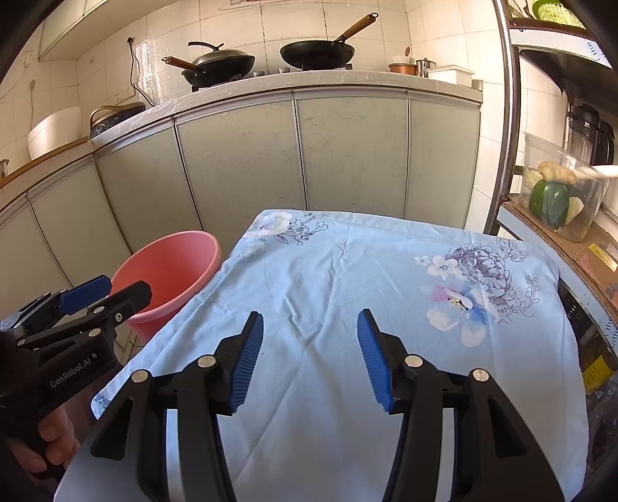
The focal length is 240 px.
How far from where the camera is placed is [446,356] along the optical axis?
0.19 m

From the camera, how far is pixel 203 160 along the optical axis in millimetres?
683

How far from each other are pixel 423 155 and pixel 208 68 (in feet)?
2.92

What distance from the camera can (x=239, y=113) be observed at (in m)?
0.62

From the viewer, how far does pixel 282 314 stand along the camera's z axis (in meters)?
0.26

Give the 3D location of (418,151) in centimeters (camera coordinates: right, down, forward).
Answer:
(40.4, -38.4, 76.4)

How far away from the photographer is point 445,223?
973mm

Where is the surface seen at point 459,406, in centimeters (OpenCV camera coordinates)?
(5.1, 5.2, 5.7)

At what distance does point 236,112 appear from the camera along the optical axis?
0.61 meters

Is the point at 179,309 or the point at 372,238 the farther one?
the point at 372,238

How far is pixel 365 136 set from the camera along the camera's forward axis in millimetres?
715

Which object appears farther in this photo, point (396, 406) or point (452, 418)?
point (452, 418)

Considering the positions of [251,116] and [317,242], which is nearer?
[317,242]

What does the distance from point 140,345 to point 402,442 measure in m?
1.05

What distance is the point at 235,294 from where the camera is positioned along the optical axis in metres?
0.29

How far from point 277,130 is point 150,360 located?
695mm

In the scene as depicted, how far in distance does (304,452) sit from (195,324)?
18.1cm
